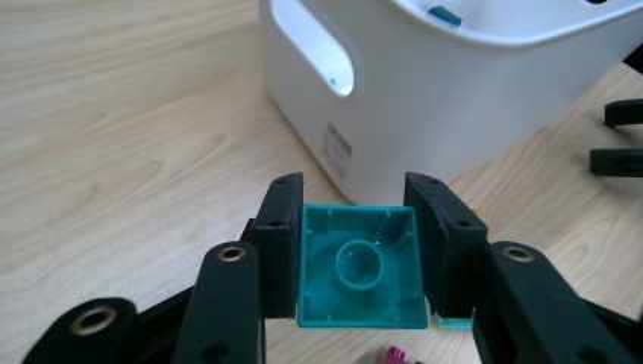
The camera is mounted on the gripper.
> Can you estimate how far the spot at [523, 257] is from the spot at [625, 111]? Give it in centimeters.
That's roughly 35.8 cm.
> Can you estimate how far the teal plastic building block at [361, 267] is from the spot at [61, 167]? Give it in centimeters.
That's roughly 23.4 cm.
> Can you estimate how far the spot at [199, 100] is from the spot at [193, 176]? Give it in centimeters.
That's roughly 7.4 cm.
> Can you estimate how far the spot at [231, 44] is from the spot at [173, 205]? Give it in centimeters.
That's roughly 17.4 cm.
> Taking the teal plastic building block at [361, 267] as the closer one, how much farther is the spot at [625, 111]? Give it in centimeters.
Just about 22.4 cm.
